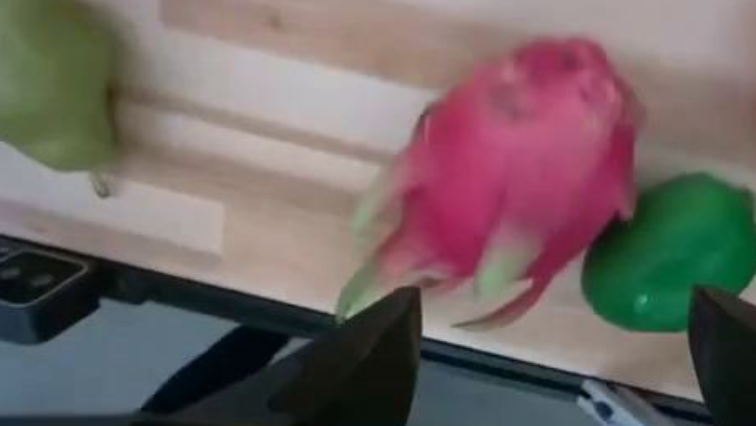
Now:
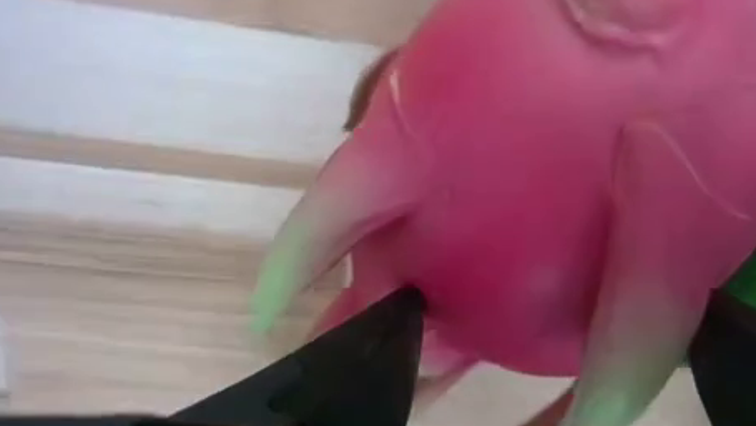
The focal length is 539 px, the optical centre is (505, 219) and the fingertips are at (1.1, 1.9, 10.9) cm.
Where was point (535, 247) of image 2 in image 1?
[475, 207]
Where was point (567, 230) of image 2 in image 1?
[488, 206]
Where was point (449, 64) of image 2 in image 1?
[448, 122]
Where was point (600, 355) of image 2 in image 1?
[489, 252]
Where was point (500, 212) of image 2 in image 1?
[460, 194]
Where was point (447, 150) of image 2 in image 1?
[443, 160]
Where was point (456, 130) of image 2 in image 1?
[444, 155]
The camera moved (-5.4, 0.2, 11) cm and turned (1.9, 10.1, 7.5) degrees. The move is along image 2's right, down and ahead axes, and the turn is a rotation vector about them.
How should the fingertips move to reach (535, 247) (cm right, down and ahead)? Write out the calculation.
Same point in image 1: (475, 207)
Lens distortion: small
With the camera's turn undone = (475, 207) rotated by (-1.9, -10.1, -7.5) degrees = (378, 235)
Shift in x = 378 − 535 = -157 px
Pixels from centre = 378 − 505 = -127 px
Depth = (focal length × move right − pixels from centre × move ahead) / shift = (539 × (-5.4) − (-127) × 11) / (-157) = (-2910.6 − (-1397)) / (-157) = -1513.6 / (-157) = 9.6 cm
Right of the camera = (x − centre x) × depth / focal length = (535 − 505) × 9.6 / 539 = 0.5 cm
Down from the camera = (y − centre y) × depth / focal length = (247 − 219) × 9.6 / 539 = 0.5 cm
Offset = (right, down, depth) − fingertips = (0.5, 0.5, 9.6) − (1.1, 1.9, 10.9) = (-0.6, -1.4, -1.3) cm
Between the fingers? maybe
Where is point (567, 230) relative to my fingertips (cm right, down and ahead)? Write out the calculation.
Same point in image 1: (488, 206)
Lens distortion: small
With the camera's turn undone = (488, 206) rotated by (-1.9, -10.1, -7.5) degrees = (391, 232)
Shift in x = 391 − 567 = -176 px
Pixels from centre = 391 − 505 = -114 px
Depth = (focal length × move right − pixels from centre × move ahead) / shift = (539 × (-5.4) − (-114) × 11) / (-176) = (-2910.6 − (-1254)) / (-176) = -1656.6 / (-176) = 9.4 cm
Right of the camera = (x − centre x) × depth / focal length = (567 − 505) × 9.4 / 539 = 1.1 cm
Down from the camera = (y − centre y) × depth / focal length = (230 − 219) × 9.4 / 539 = 0.2 cm
Offset = (right, down, depth) − fingertips = (1.1, 0.2, 9.4) − (1.1, 1.9, 10.9) = (0.0, -1.7, -1.5) cm
Between the fingers? no
